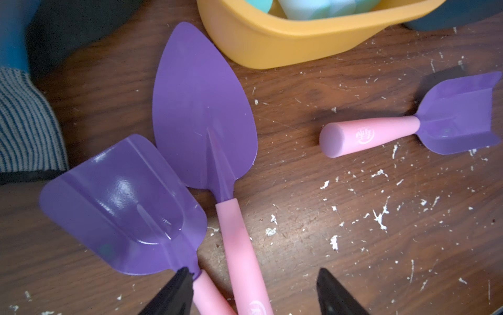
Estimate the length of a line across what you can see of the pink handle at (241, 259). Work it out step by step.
Real span ≈ 2.1 cm
Endpoints: (227, 264), (255, 256)
Span in the image = √((255 − 227)² + (264 − 256)²) = 29 px
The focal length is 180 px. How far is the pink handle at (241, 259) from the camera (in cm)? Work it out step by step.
Depth = focal length × real span ÷ span in the image = 180 × 2.1 ÷ 29 = 13.0 cm
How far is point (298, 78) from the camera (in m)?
0.149
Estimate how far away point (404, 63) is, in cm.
17.4
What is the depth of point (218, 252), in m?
0.146
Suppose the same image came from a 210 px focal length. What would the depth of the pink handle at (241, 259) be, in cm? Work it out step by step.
Depth = focal length × real span ÷ span in the image = 210 × 2.1 ÷ 29 = 15.2 cm
